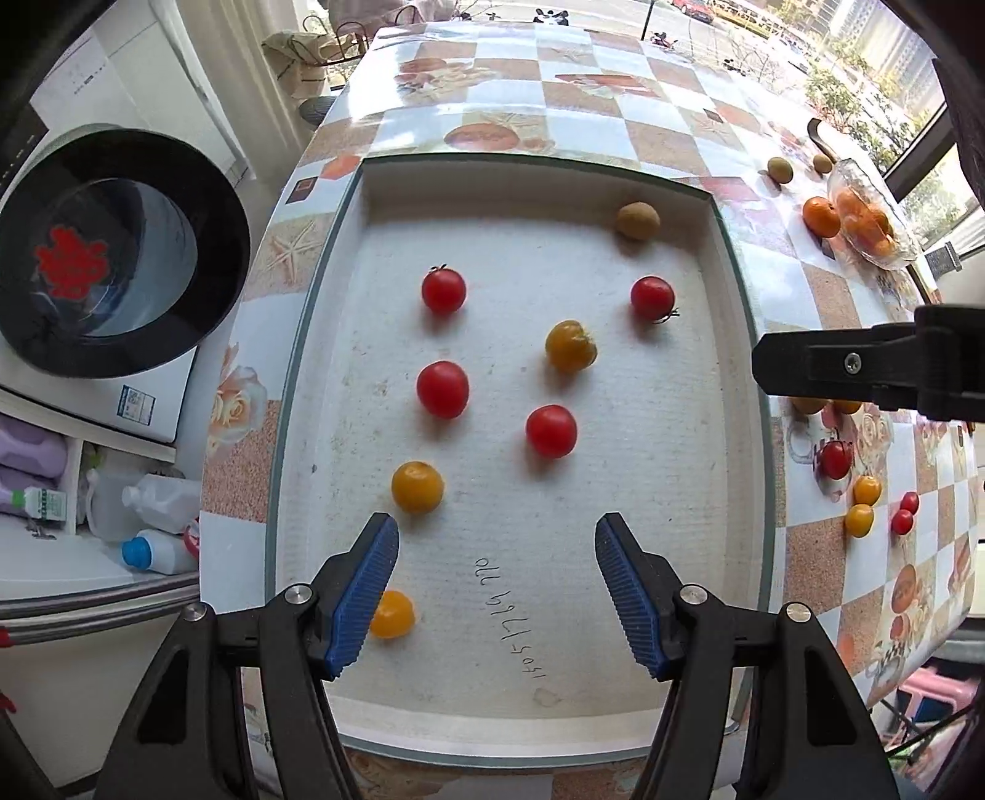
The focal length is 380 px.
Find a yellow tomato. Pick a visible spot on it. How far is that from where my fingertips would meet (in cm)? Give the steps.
Where the fingertips would meet: at (495, 519), depth: about 13.1 cm
Yellow tomato: at (415, 487), depth: about 14.3 cm
Ahead = object depth - fingertip depth = 14.3 - 13.1 = 1.2 cm
Right of the fingertips: about -3.1 cm
Down from the fingertips: about -0.9 cm
Distance = sqrt(ahead^2 + right^2 + down^2) = sqrt(1.2^2 + (-3.1)^2 + (-0.9)^2) = 3.4 cm
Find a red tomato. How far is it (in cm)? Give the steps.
Position in the image: (442, 381)
Opposite edges: (442, 360), (442, 418)
Span in the image = 418 - 360 = 58 px
Real span: about 2.3 cm
Depth = focal length * real span / span in the image = 380 * 2.3 / 58 = 15.1 cm
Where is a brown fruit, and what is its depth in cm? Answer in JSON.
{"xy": [638, 220], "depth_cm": 17.8}
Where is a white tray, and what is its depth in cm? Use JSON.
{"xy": [668, 409], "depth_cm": 17.1}
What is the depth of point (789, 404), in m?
0.178
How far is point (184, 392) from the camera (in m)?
0.718
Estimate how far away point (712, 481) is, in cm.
16.4
